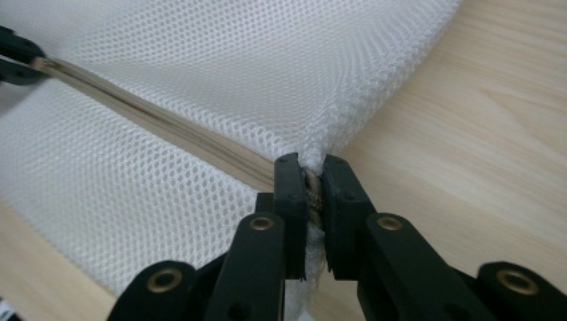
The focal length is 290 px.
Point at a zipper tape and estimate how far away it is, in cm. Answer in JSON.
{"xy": [166, 126], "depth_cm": 17.2}
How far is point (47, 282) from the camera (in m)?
0.18
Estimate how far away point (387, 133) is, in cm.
17.7
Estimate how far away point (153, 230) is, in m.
0.16
